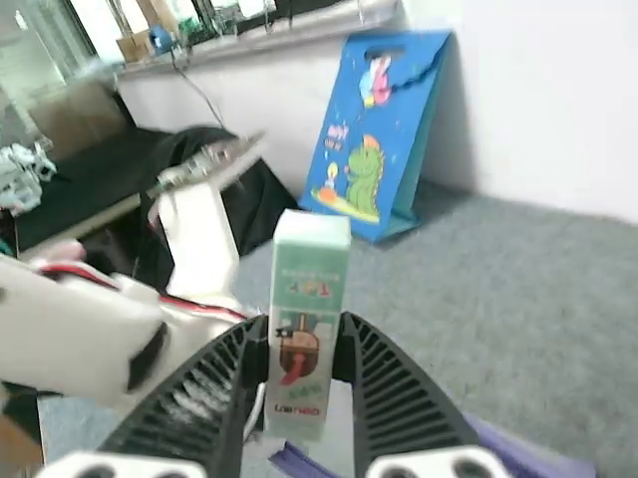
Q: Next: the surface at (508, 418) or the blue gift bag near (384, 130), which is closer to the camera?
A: the surface at (508, 418)
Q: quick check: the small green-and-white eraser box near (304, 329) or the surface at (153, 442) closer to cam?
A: the surface at (153, 442)
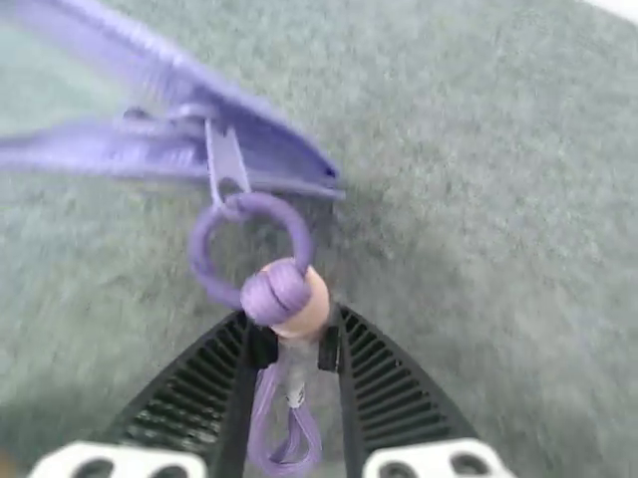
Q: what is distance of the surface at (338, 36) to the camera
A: 353 mm
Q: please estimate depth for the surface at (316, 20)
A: 362 mm
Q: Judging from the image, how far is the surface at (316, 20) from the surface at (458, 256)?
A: 228 mm
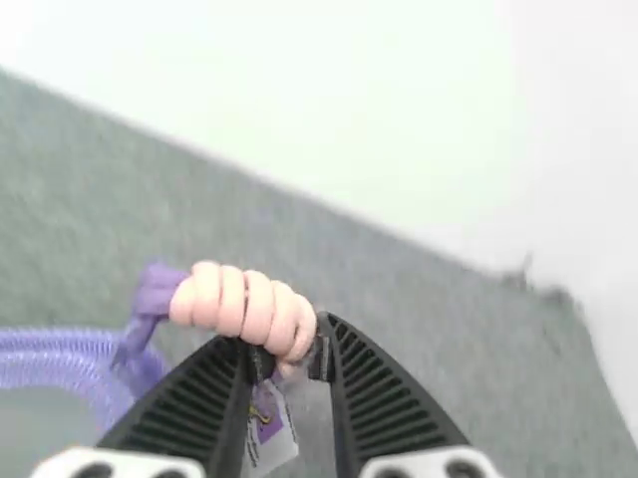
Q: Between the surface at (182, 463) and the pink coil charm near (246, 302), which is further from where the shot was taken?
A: the pink coil charm near (246, 302)
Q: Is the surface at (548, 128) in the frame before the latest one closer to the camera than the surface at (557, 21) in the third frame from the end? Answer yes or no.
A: yes
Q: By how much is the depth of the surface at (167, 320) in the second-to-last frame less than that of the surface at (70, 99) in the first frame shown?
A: 1958 mm
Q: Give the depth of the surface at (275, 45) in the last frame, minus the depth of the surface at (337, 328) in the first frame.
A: 311 mm
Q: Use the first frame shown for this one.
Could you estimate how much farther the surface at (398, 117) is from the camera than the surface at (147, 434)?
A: 501 mm
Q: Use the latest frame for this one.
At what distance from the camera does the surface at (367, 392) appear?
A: 95 mm
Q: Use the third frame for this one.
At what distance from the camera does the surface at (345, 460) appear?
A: 83 mm
